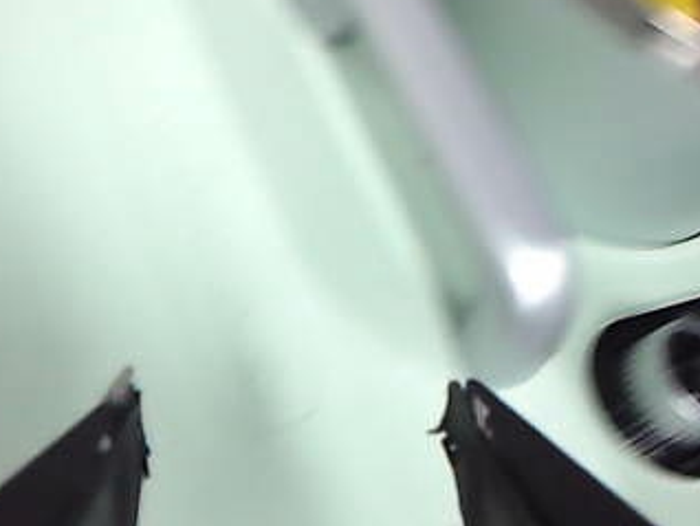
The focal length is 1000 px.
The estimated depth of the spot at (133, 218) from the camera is 24cm.
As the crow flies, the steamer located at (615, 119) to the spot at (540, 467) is 21cm.
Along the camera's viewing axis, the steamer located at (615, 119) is 29cm out.
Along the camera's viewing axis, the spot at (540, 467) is 10cm out.
